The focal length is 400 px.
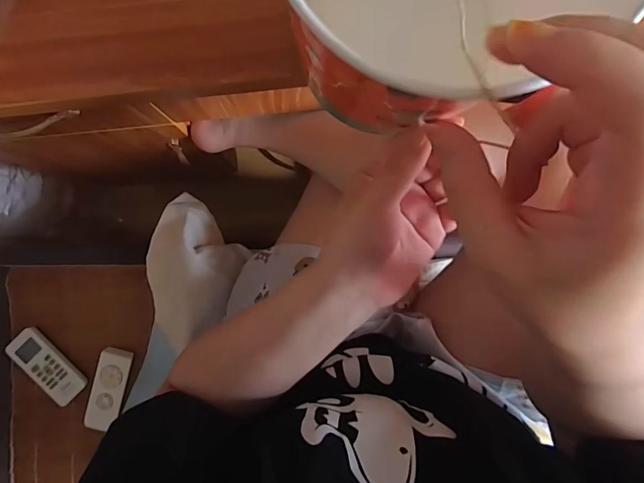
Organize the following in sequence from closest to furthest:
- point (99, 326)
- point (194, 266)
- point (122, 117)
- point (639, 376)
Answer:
point (639, 376) < point (122, 117) < point (194, 266) < point (99, 326)

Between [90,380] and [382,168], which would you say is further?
[90,380]

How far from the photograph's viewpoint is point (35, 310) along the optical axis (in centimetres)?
57.0

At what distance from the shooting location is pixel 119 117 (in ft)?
1.399

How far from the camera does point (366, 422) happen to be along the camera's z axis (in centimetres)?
33.3

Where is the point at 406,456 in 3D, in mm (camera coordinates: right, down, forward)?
(60, 159, 313)

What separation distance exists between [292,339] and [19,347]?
1.695 feet

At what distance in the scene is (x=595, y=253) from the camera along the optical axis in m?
0.150

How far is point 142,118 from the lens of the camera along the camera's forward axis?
438 mm

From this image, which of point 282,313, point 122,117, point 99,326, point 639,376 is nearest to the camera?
point 639,376

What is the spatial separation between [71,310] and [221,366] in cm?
36.3

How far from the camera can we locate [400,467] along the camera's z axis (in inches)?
11.96

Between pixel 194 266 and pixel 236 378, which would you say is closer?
pixel 236 378

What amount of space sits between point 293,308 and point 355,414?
0.349ft

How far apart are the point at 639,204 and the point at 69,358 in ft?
2.269

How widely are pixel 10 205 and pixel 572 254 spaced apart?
0.820 meters

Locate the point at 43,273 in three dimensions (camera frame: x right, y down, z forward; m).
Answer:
(-0.419, 0.049, 0.561)

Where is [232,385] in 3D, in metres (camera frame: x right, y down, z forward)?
(-0.080, 0.126, 0.350)

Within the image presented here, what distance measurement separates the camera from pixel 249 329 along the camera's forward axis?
1.149 ft

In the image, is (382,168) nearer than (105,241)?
Yes

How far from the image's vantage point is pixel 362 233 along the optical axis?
0.869 ft

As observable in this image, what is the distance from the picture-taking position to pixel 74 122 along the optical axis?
40.2 centimetres
